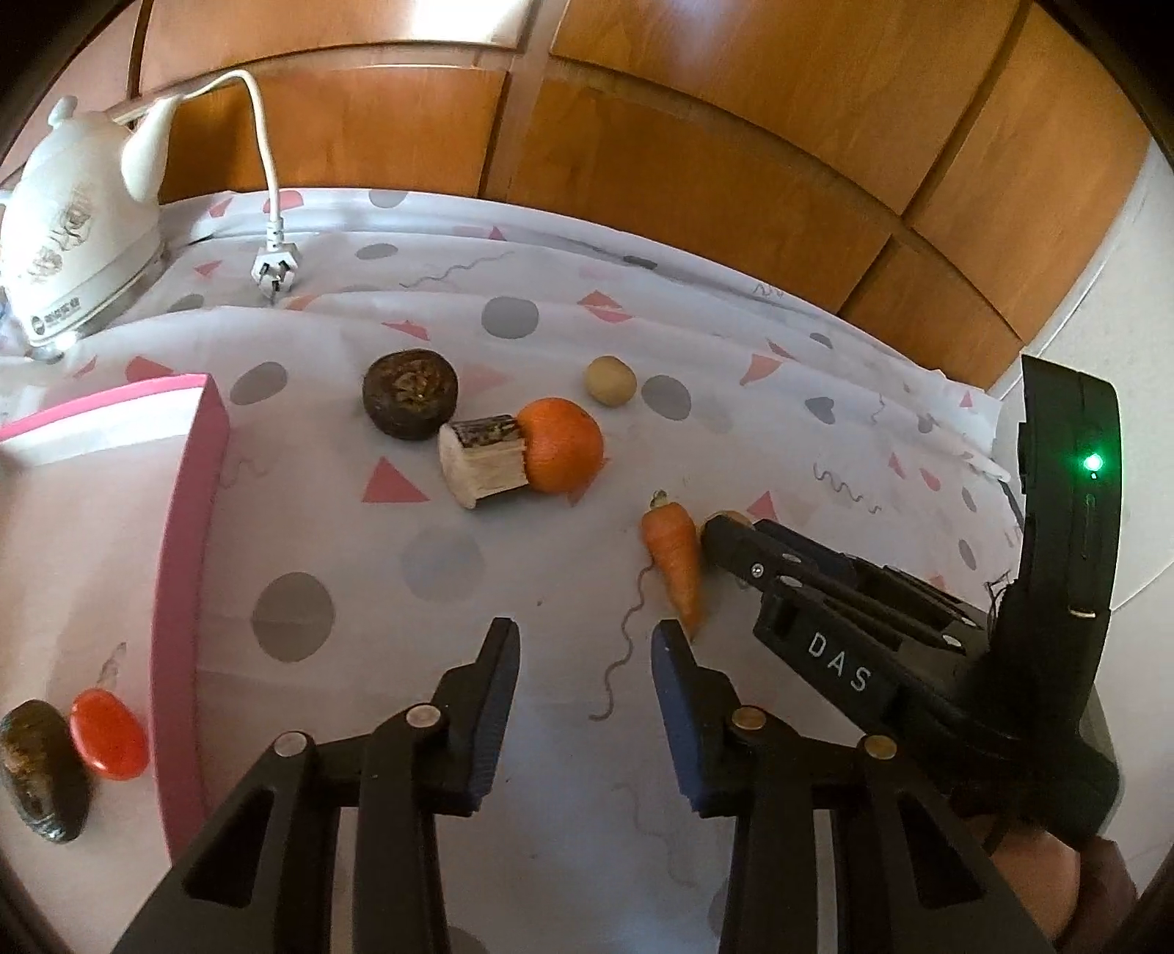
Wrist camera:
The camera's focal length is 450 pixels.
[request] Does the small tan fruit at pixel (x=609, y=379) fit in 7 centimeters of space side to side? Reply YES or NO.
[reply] YES
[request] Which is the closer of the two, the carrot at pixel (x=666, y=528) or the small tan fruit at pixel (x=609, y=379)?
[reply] the carrot
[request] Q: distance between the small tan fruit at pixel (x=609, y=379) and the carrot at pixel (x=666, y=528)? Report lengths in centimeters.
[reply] 8.7 centimeters
